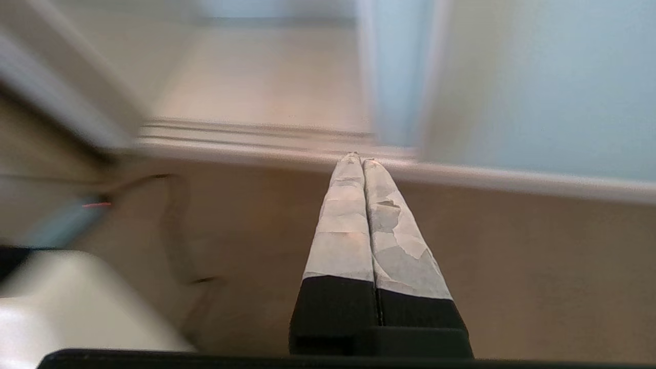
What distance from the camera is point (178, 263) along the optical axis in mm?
950

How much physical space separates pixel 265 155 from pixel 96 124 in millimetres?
499

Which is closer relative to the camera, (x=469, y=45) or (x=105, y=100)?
(x=469, y=45)

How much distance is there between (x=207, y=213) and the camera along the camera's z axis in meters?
1.008

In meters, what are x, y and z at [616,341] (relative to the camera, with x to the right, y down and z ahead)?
(0.653, 0.364, 0.750)

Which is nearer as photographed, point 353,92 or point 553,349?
point 553,349

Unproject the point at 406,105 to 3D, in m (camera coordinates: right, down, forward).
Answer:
(0.169, -0.176, 0.746)

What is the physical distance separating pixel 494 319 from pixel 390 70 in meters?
0.636

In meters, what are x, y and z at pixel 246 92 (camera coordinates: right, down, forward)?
(-0.286, -0.305, 1.101)

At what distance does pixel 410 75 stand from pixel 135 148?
3.019ft

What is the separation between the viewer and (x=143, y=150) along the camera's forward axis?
3.630 feet

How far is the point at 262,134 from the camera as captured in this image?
1025mm

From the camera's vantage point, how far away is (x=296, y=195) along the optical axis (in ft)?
3.273

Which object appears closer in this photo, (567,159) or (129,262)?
(567,159)

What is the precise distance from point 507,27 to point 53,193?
1.412 metres

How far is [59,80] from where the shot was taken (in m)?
0.802

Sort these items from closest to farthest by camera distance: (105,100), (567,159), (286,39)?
(567,159) < (105,100) < (286,39)

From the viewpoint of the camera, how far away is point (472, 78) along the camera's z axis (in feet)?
1.976

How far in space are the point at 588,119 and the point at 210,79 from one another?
1.081 meters

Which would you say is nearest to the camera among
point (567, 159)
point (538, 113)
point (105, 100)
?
point (538, 113)

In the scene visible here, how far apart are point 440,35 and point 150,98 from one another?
939mm

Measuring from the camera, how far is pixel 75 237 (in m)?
1.012

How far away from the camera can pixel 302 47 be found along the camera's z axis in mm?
1151
